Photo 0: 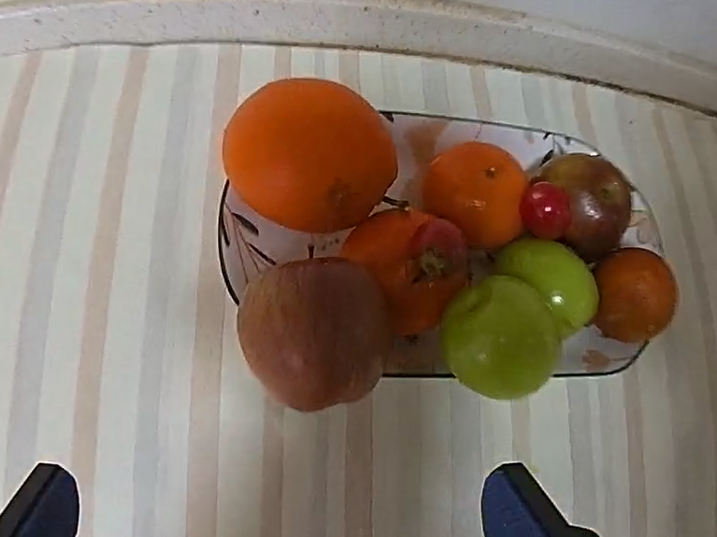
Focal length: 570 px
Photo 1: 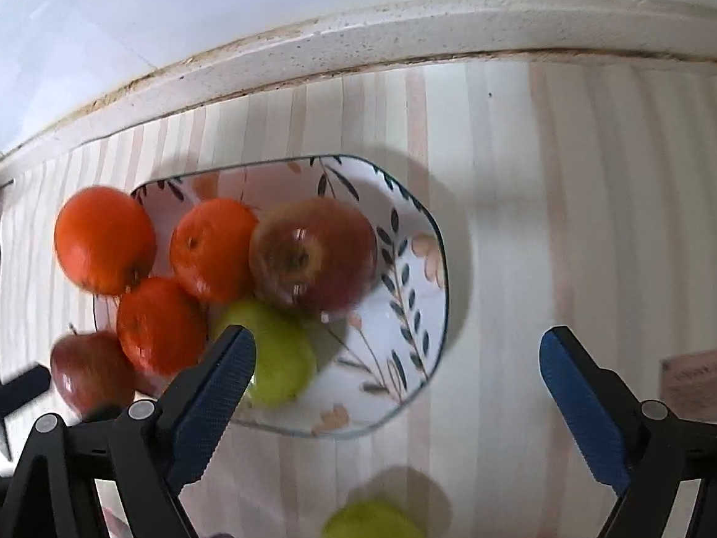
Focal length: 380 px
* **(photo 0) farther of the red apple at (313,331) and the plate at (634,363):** The plate
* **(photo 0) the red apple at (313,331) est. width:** 6.4 cm
